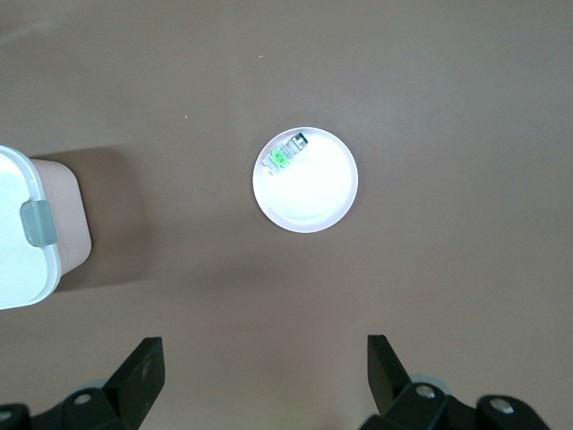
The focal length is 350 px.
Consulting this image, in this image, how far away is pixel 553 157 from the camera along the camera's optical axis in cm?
60.5

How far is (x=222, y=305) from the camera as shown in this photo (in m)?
0.662

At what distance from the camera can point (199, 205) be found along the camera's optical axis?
63.5 cm

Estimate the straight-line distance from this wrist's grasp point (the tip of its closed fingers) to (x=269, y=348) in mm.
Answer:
545

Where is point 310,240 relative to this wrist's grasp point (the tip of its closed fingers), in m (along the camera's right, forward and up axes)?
(0.050, 0.476, 0.015)

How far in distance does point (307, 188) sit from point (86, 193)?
408 millimetres

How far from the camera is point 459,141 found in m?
0.606

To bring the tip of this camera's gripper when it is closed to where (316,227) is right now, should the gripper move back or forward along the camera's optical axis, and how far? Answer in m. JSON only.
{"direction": "forward", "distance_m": 0.461}

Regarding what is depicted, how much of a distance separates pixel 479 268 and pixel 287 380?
0.424 metres

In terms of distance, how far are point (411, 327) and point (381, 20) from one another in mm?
554

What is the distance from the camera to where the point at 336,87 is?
599mm

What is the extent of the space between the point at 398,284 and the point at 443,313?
10.4cm

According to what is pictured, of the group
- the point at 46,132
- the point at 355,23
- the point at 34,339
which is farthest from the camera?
the point at 34,339

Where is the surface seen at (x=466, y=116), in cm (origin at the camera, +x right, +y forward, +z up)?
(31.0, 59.9, 17.5)

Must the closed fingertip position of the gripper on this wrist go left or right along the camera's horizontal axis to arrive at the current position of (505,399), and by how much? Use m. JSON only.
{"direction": "right", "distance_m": 0.072}

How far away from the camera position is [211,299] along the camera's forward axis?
0.661 m

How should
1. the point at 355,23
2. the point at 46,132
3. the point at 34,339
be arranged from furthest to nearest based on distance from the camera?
the point at 34,339 > the point at 46,132 > the point at 355,23

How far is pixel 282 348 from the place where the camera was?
0.671m

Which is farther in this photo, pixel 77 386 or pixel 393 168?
pixel 77 386

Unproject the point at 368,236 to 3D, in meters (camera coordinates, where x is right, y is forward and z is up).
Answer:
(0.146, 0.635, -0.038)

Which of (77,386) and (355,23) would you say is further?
(77,386)

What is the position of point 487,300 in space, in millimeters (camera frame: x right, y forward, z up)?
(374, 646, -158)

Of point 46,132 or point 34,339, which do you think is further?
point 34,339

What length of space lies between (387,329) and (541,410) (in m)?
0.350

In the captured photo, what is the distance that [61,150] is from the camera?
627 millimetres

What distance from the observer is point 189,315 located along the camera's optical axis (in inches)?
26.24

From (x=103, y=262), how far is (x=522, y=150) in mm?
793
